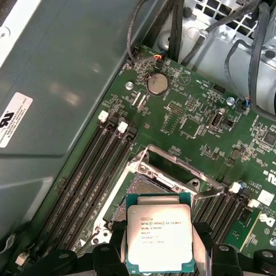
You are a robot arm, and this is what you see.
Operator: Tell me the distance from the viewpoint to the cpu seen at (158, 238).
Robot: approx. 140 mm
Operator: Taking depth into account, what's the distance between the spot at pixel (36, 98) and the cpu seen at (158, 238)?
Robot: approx. 110 mm
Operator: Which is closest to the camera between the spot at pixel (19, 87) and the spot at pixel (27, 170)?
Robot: the spot at pixel (19, 87)
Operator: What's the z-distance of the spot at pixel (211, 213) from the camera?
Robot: approx. 210 mm
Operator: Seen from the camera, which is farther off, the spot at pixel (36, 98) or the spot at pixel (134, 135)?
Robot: the spot at pixel (134, 135)
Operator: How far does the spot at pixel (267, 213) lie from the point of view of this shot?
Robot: approx. 211 mm
